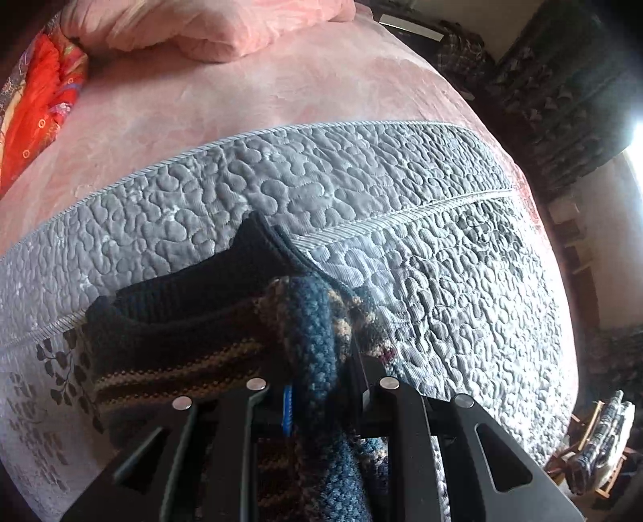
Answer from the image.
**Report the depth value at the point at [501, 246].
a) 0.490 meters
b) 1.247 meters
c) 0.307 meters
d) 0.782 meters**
c) 0.307 meters

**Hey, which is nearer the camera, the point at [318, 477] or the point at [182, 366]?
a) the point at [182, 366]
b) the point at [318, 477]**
b) the point at [318, 477]

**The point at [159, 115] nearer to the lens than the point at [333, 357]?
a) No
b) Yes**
a) No

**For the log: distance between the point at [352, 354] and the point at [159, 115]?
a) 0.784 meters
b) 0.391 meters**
b) 0.391 meters

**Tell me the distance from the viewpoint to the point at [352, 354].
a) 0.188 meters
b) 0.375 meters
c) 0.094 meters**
c) 0.094 meters

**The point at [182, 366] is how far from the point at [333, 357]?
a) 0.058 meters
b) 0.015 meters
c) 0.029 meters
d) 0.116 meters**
d) 0.116 meters

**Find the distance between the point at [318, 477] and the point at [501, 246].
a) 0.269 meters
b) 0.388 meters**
b) 0.388 meters

